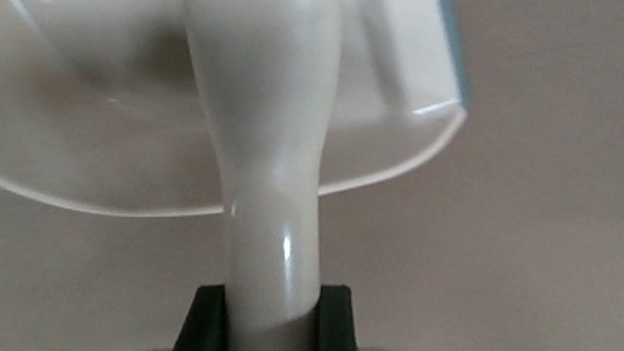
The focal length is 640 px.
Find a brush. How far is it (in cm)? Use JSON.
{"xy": [264, 19], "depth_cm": 14.4}
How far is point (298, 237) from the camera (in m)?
0.152
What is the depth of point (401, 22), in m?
0.197
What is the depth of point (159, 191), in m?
0.200
